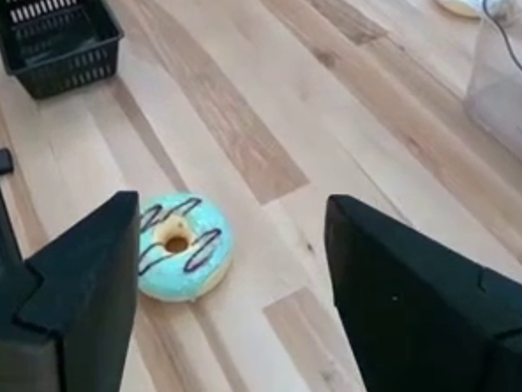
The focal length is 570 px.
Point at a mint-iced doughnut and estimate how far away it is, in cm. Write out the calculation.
Location: (186, 232)
Endpoints: (185, 195), (185, 301)
Size in pixels = 301 − 195 = 106 px
Real size ≈ 7.8 cm
Distance = focal length × real size / size in pixels = 570 × 7.8 / 106 = 41.9 cm
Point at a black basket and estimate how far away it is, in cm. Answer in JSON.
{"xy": [52, 16], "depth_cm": 64.3}
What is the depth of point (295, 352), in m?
0.377
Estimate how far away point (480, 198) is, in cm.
44.2
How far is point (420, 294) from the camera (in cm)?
7.2
